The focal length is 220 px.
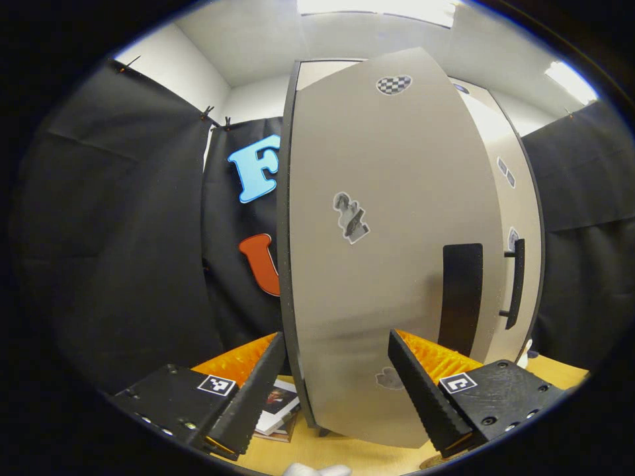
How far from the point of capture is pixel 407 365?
0.317 ft

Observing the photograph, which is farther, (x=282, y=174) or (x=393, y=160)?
(x=282, y=174)

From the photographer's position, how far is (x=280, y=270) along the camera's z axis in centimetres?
29.5

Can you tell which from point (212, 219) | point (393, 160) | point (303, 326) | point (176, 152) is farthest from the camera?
point (212, 219)

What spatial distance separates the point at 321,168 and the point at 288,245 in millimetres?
123

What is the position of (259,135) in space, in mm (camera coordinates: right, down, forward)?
(-293, -557, 903)

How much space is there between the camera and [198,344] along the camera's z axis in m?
0.674

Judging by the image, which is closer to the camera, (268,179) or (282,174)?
(282,174)

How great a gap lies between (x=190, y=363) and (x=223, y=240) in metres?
0.628

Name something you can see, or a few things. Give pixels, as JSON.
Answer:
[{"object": "black handle", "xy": [462, 297]}]

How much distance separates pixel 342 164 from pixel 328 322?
0.222 m

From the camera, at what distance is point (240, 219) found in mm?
908

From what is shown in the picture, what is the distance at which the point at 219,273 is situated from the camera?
2.912 ft

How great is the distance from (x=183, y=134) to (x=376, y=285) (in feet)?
3.119

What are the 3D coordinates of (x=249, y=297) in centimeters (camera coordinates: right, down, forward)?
(-31.6, 30.3, 90.4)

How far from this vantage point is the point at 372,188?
21.8 centimetres

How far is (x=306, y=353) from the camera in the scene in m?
0.277

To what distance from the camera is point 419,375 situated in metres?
0.077
